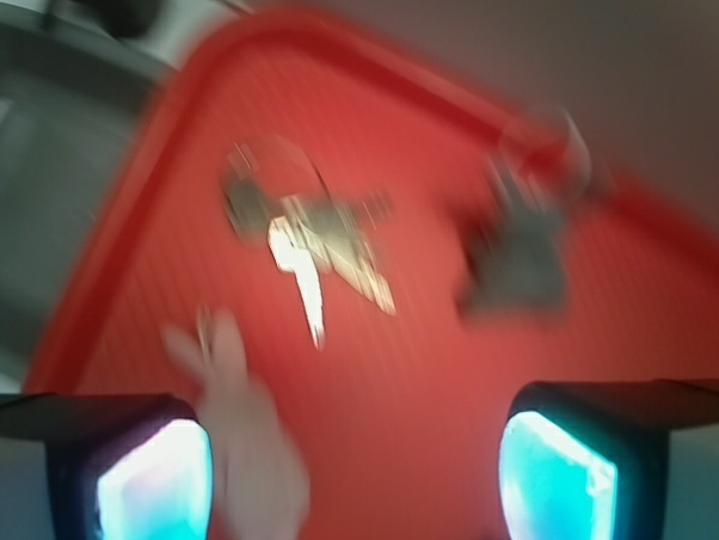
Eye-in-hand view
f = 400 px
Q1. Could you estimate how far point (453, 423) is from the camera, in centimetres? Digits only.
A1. 21.2

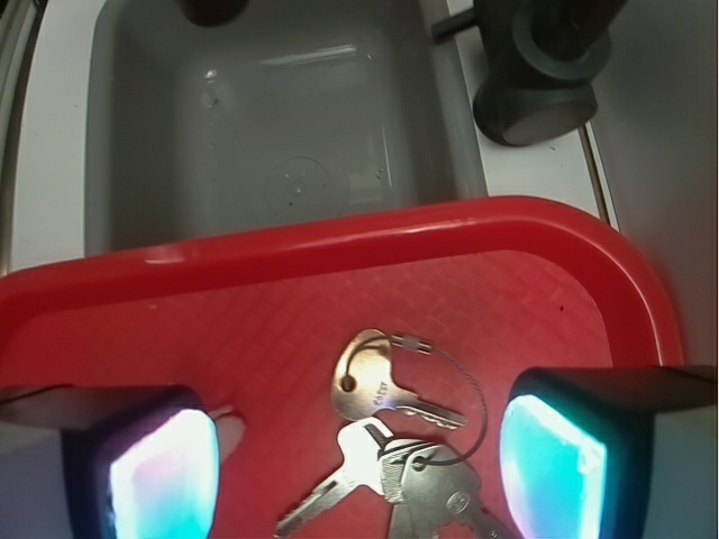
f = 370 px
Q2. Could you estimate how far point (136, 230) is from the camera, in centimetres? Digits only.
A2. 18.7

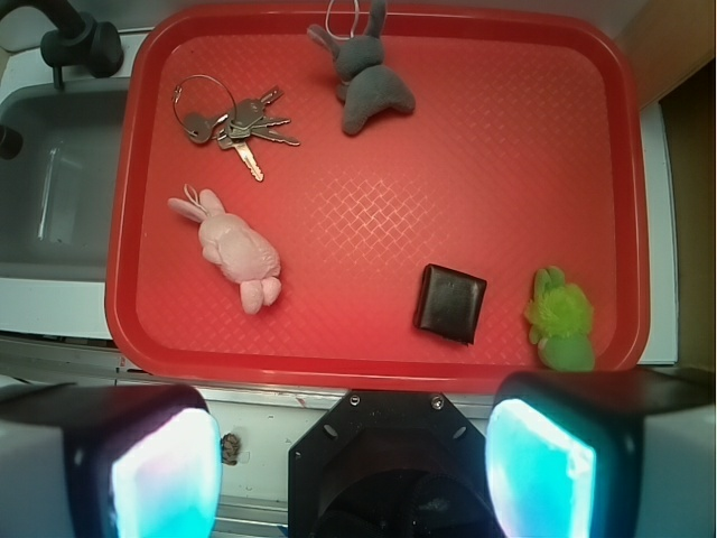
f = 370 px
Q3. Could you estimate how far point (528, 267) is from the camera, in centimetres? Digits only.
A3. 28.2

